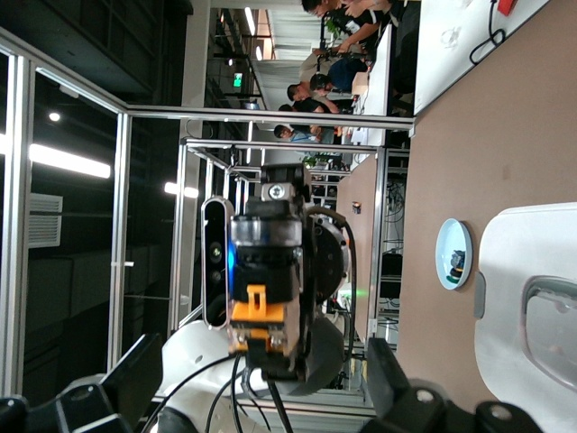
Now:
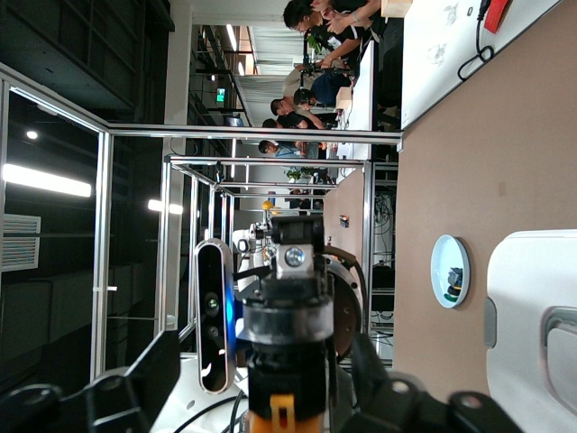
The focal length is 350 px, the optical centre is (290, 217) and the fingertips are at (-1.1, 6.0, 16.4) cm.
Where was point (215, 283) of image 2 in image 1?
[219, 234]
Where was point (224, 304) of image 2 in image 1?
[227, 254]
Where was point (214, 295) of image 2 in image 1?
[217, 244]
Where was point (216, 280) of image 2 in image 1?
[220, 231]
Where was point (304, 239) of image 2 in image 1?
[286, 181]
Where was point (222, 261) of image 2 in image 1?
[225, 216]
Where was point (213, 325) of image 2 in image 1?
[216, 270]
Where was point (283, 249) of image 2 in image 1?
[267, 186]
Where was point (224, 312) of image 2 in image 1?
[225, 261]
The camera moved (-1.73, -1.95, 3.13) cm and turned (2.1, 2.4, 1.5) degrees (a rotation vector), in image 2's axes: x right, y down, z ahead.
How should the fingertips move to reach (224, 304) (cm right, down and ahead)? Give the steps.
In image 1: (227, 254)
Lens distortion: small
Without the rotation = (227, 254) rotated by (-2.1, -2.4, -1.5) degrees = (213, 269)
Parallax in y = 269 - 304 = -35 px
Pixels from centre = 269 - 217 = 52 px
Depth = (focal length * move down - pixels from centre * move ahead) / parallax = (350 * (-1.95) - 52 * 3.13) / (-35) = (-682.5 - 162.76) / (-35) = -845.26 / (-35) = 24.2 cm
Right of the camera = (x - centre x) * depth / focal length = (224 - 290) * 24.2 / 350 = -4.6 cm
Down from the camera = (y - centre y) * depth / focal length = (304 - 217) * 24.2 / 350 = 6.0 cm
From the fingertips = (right, down, depth) - fingertips = (-4.6, 6.0, 24.2) - (-1.1, 6.0, 16.4) = (-3.5, 0.0, 7.8) cm
Would the fingertips close on that exact spot? no
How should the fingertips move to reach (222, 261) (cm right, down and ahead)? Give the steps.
In image 1: (225, 216)
Lens distortion: small
Without the rotation = (225, 216) rotated by (-2.1, -2.4, -1.5) degrees = (210, 231)
Parallax in y = 231 - 261 = -30 px
Pixels from centre = 231 - 217 = 14 px
Depth = (focal length * move down - pixels from centre * move ahead) / parallax = (350 * (-1.95) - 14 * 3.13) / (-30) = (-682.5 - 43.82) / (-30) = -726.32 / (-30) = 24.2 cm
Right of the camera = (x - centre x) * depth / focal length = (222 - 290) * 24.2 / 350 = -4.7 cm
Down from the camera = (y - centre y) * depth / focal length = (261 - 217) * 24.2 / 350 = 3.0 cm
From the fingertips = (right, down, depth) - fingertips = (-4.7, 3.0, 24.2) - (-1.1, 6.0, 16.4) = (-3.6, -3.0, 7.8) cm
Would the fingertips close on that exact spot? no
